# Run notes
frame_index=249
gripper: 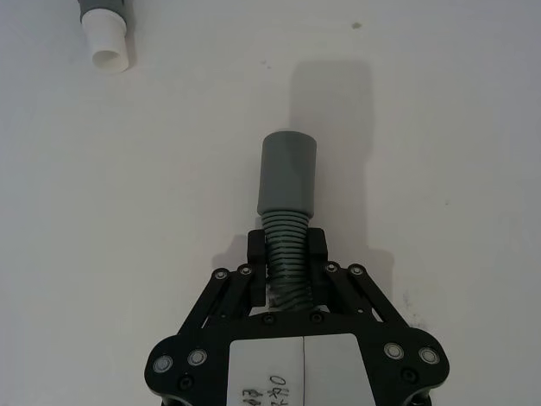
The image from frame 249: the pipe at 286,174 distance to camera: 17 cm
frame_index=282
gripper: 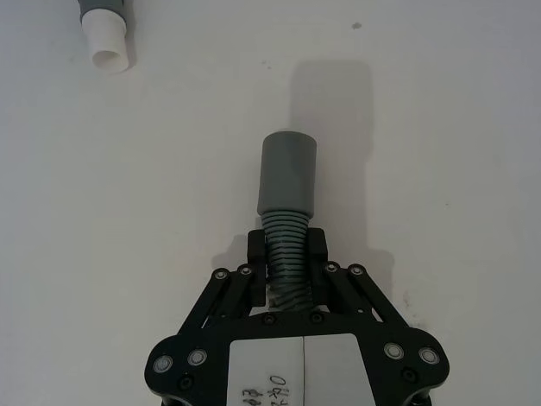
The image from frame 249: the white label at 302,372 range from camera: 10 cm
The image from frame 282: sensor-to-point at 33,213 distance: 20 cm
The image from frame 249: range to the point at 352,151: 18 cm
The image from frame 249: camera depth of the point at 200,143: 20 cm
